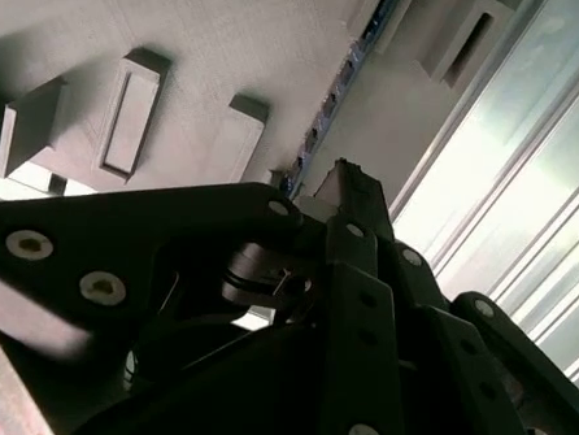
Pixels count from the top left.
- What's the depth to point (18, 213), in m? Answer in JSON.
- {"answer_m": 0.082}
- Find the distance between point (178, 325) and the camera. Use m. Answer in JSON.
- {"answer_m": 0.098}
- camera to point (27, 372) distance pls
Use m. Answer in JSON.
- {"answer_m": 0.071}
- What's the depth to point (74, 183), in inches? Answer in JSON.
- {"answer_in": 10.6}
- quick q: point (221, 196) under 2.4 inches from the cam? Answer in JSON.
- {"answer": false}
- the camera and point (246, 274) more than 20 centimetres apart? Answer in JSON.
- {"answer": false}
